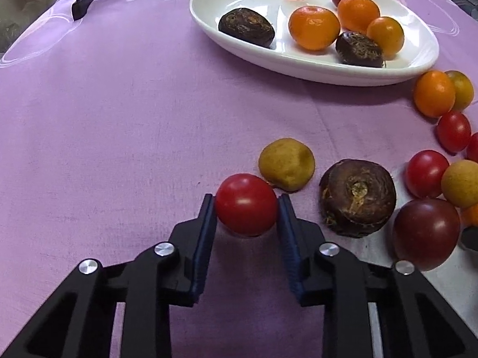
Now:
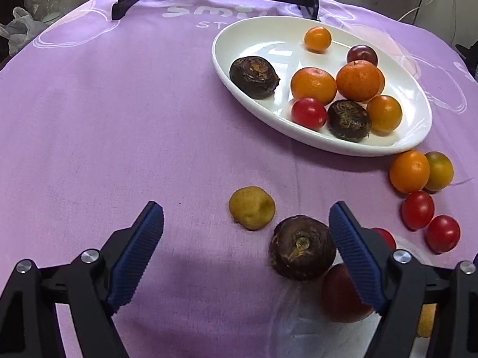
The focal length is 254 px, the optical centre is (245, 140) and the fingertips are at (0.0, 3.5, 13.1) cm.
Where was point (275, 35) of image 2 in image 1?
out of view
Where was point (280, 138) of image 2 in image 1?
[290, 84]
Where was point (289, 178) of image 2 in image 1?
[314, 123]
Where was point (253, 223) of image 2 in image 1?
[295, 182]
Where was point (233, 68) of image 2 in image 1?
[223, 24]
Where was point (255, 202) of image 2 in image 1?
[292, 155]
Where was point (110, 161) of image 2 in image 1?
[104, 156]
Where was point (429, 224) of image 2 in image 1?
[468, 145]
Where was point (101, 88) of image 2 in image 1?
[78, 84]
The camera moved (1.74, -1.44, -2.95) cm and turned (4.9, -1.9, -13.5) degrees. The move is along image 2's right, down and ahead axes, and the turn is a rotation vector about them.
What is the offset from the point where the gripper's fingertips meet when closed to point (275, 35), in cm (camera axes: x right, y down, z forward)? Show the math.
Same point in image 1: out of view, so can't triangulate
Depth ≈ 32.3 cm
Right of the camera ≈ 4.0 cm
Down from the camera ≈ -14.2 cm
Offset = (right, down, depth) − fingertips = (4.0, -14.2, 32.3) − (0.0, 3.5, 13.1) = (4.0, -17.7, 19.2) cm
Would the fingertips close on that exact spot? no
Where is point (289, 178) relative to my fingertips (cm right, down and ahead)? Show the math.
Same point in image 1: (314, 123)
Lens distortion: small
Corrected for the turn = (314, 123) rotated by (-4.9, 1.9, 13.5) degrees = (323, 162)
Disparity in x = 323 − 289 = 34 px
Pixels from centre = 323 − 245 = 78 px
Depth = (focal length × move right − pixels from centre × move ahead) / disparity = (254 × 1.74 − 78 × (-2.95)) / 34 = (441.96 − (-230.1)) / 34 = 672.06 / 34 = 19.8 cm
Right of the camera = (x − centre x) × depth / focal length = (289 − 245) × 19.8 / 254 = 3.4 cm
Down from the camera = (y − centre y) × depth / focal length = (178 − 140) × 19.8 / 254 = 3.0 cm
Offset = (right, down, depth) − fingertips = (3.4, 3.0, 19.8) − (0.0, 3.5, 13.1) = (3.4, -0.5, 6.7) cm
Would the fingertips close on that exact spot? no
